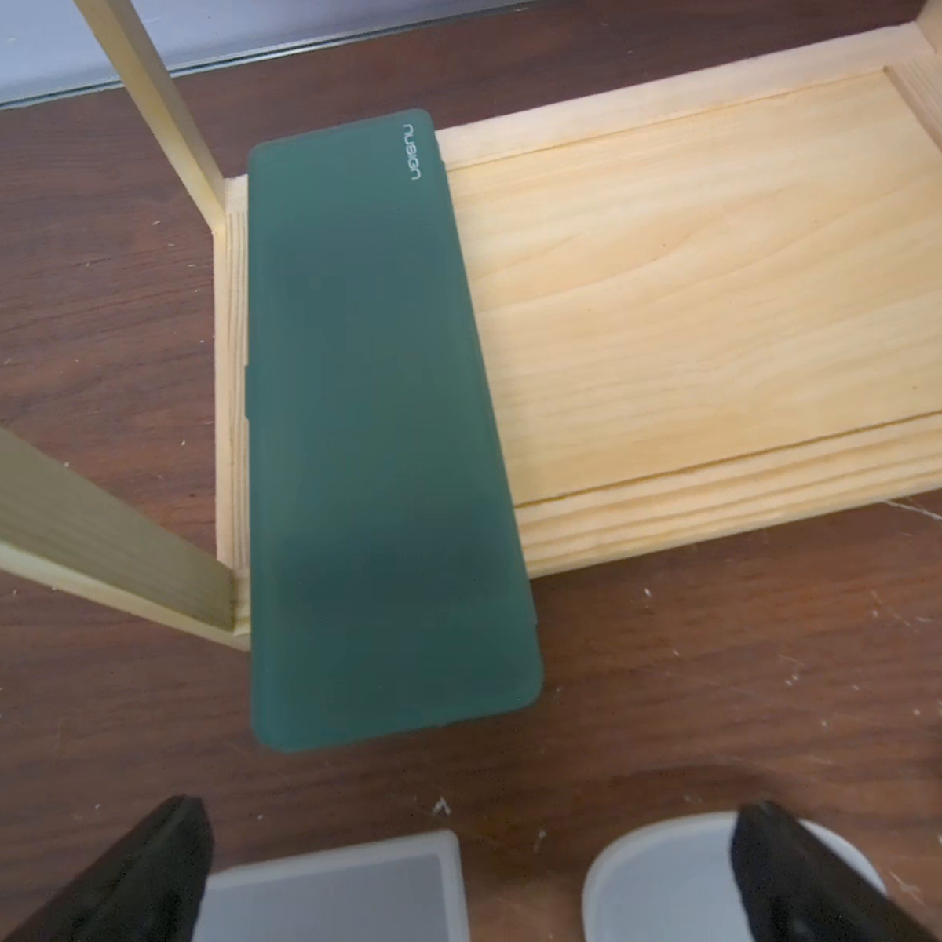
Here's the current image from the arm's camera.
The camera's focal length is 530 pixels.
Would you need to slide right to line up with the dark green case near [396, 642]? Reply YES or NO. NO
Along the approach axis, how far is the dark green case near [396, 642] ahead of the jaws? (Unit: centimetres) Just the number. 4.0
